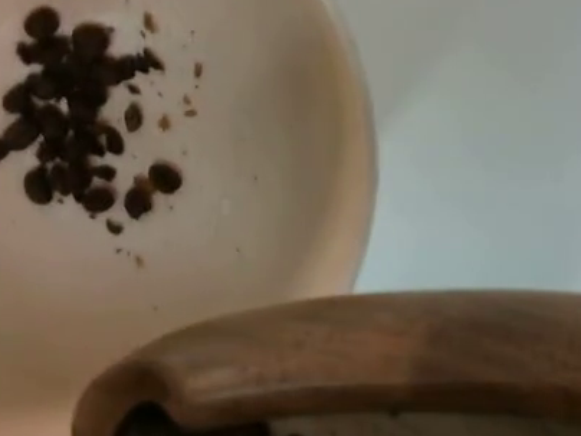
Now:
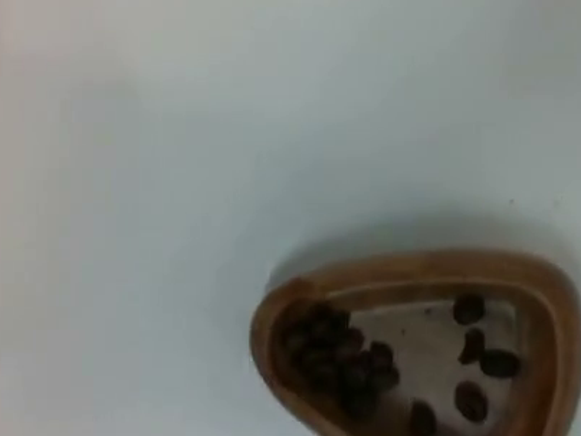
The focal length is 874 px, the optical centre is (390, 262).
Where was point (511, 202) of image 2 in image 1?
out of view
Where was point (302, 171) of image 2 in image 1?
[563, 207]
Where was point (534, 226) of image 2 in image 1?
out of view
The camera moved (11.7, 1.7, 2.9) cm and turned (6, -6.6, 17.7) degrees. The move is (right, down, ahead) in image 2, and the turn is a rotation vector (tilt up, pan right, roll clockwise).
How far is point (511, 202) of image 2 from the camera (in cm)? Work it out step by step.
Same point in image 1: out of view, so can't triangulate
Depth by eye ≈ 26.4 cm
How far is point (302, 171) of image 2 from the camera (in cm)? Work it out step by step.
Same point in image 1: (563, 207)
Lens distortion: small
Corrected for the turn = (563, 207) rotated by (-6, 6.6, -17.7) degrees = (656, 230)
Parallax in x = 656 - 302 = 354 px
Pixels from centre = 656 - 390 = 266 px
Depth = (focal length * move right - pixels from centre * move ahead) / parallax = (874 * 11.7 - 266 * 2.9) / 354 = (10225.8 - 771.4) / 354 = 9454.4 / 354 = 26.7 cm
